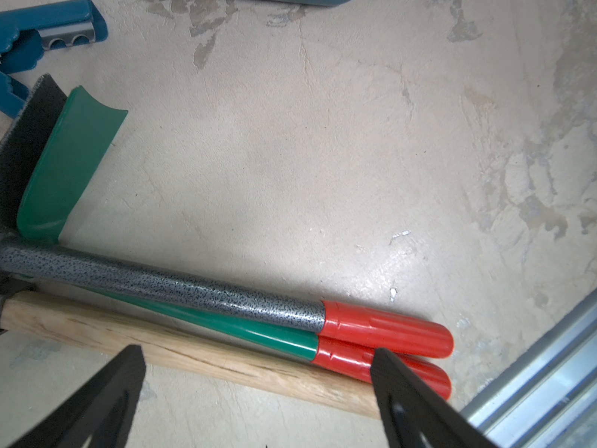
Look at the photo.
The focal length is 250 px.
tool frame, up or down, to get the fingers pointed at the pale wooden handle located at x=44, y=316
down
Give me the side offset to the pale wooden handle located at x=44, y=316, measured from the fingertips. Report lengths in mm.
159 to the left
